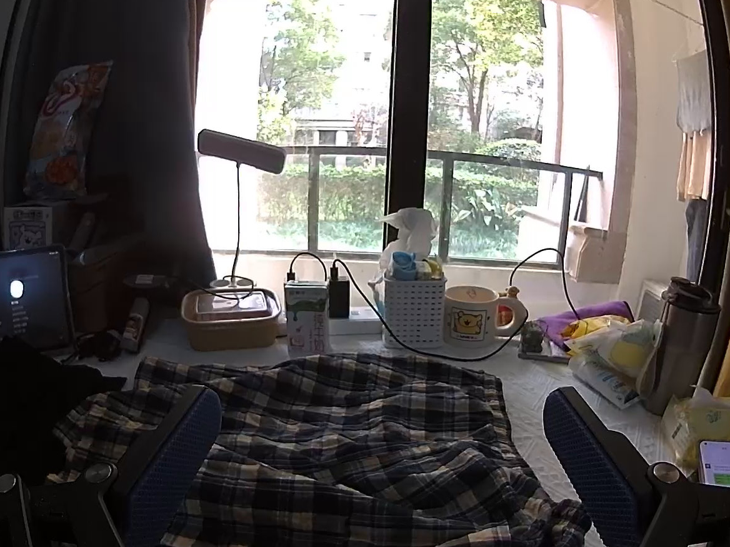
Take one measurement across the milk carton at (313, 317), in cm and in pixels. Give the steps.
Physical span ≈ 6.4 cm
Opposite edges: (286, 319), (328, 316)
Apparent span = √((328 − 286)² + (319 − 316)²) = 42 px
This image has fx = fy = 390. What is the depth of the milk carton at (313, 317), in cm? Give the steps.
Distance = focal length × physical span ÷ apparent span = 390 × 6.4 ÷ 42 = 59.4 cm
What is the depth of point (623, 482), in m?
0.064
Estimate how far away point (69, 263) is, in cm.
49.0
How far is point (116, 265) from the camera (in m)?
0.572
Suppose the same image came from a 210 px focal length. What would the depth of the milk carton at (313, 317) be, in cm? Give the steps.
Distance = focal length × physical span ÷ apparent span = 210 × 6.4 ÷ 42 = 32.0 cm
